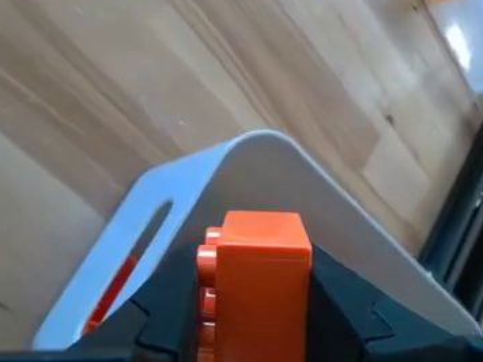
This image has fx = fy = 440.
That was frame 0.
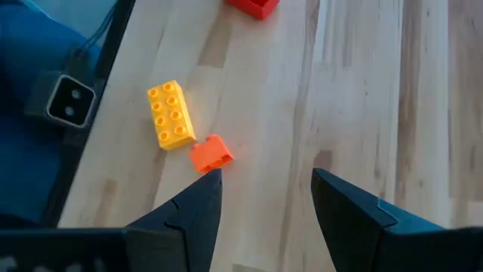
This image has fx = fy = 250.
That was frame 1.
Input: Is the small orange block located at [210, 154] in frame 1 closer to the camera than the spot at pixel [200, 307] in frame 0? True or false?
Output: false
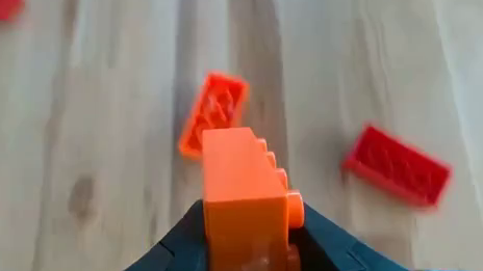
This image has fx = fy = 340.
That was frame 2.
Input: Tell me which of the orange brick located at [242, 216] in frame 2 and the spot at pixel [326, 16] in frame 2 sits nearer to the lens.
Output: the orange brick located at [242, 216] in frame 2
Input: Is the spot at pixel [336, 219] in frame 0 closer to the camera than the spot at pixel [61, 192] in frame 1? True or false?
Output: true
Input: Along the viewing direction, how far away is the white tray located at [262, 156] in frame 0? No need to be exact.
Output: around 16 centimeters
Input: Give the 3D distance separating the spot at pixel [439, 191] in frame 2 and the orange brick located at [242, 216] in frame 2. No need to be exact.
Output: around 20 centimeters
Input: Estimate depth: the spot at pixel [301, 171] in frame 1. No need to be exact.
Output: around 23 centimeters
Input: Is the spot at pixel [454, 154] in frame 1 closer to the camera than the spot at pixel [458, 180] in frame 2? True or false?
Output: true
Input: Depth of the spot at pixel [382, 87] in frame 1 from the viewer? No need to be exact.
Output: around 25 centimeters
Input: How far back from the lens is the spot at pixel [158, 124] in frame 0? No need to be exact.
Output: around 22 centimeters
